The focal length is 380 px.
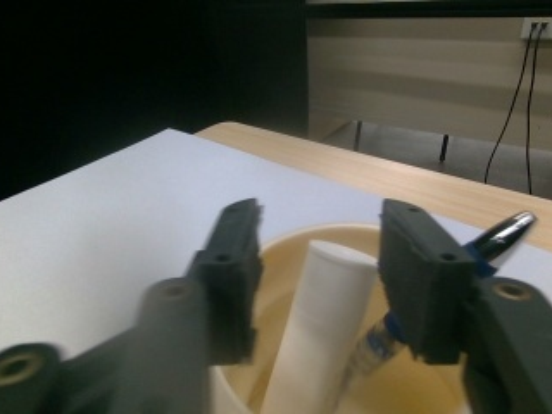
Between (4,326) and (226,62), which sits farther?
(226,62)

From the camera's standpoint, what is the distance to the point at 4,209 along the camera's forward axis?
1.342 ft

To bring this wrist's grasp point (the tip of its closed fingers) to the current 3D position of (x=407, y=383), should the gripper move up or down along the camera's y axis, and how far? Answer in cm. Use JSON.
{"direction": "down", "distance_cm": 8.0}

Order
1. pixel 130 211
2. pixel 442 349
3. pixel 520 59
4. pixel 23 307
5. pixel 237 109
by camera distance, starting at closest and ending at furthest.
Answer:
pixel 442 349, pixel 23 307, pixel 130 211, pixel 237 109, pixel 520 59

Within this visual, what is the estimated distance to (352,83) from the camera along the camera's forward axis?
1483mm

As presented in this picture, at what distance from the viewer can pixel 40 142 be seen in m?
0.67

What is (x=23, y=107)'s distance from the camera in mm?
642

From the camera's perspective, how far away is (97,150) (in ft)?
2.46

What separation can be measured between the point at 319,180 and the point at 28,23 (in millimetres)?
576

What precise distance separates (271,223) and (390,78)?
1.24 meters

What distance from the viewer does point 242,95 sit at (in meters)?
0.99

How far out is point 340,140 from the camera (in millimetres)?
1970

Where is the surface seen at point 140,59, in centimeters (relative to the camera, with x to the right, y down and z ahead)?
(-27.2, -29.8, 76.2)

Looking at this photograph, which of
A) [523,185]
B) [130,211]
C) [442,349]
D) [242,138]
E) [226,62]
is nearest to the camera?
[442,349]

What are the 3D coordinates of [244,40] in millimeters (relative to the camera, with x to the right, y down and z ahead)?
(-79, -418, 941)

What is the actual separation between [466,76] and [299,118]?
22.51 inches

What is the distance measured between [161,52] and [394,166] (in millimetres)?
596

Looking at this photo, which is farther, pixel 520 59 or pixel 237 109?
pixel 520 59

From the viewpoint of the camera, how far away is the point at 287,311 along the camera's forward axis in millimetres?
167

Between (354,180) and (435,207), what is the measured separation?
0.09 metres

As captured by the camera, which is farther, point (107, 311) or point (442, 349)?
point (107, 311)

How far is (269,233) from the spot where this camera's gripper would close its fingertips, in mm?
200

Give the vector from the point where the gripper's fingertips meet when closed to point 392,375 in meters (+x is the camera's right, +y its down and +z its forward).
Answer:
(0.045, 0.077, 0.071)

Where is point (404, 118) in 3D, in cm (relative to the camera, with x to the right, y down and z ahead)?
(49.3, -34.0, 141.6)

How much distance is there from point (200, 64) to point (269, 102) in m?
0.26

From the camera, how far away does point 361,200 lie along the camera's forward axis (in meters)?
0.33

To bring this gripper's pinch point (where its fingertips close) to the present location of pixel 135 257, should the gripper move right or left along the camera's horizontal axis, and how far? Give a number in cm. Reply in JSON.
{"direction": "left", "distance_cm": 12.6}
